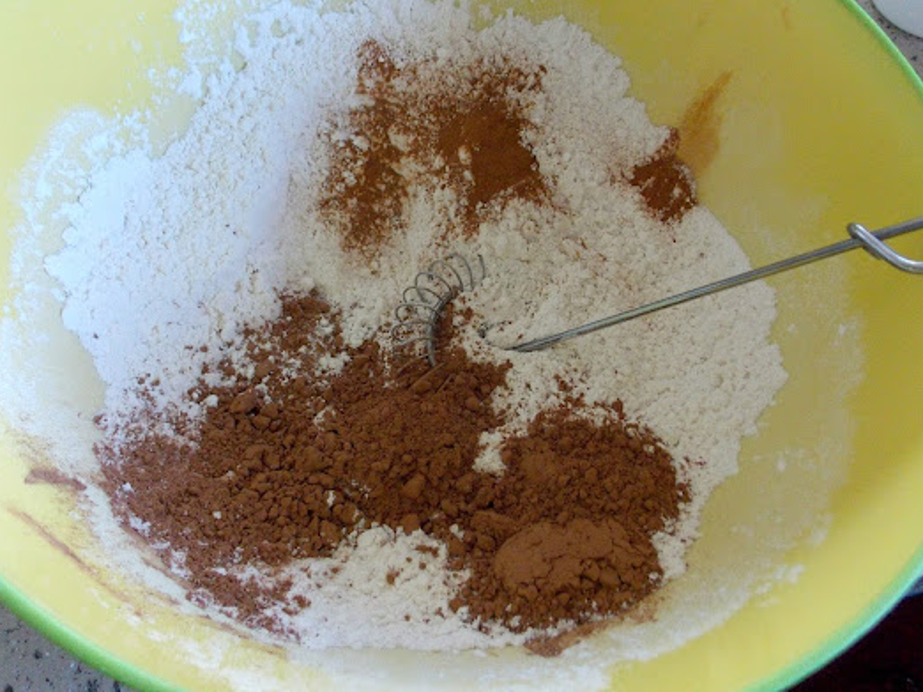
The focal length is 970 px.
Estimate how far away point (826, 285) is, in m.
0.27
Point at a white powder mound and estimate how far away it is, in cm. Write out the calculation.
Pixel: (271, 239)
Opposite edges: (23, 190), (773, 346)
Apparent size = √((773 - 23)² + (346 - 190)²) = 766 px
True size ≈ 24.9 cm
Distance = focal length × true size / apparent size = 970 × 24.9 / 766 = 31.5 cm
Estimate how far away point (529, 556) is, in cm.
26.4
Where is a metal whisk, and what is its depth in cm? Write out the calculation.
Pixel: (432, 299)
Opposite edges: (396, 346), (478, 255)
Apparent size = √((478 - 396)² + (346 - 255)²) = 122 px
True size ≈ 4.2 cm
Distance = focal length × true size / apparent size = 970 × 4.2 / 122 = 33.4 cm
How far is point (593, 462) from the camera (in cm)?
28.7
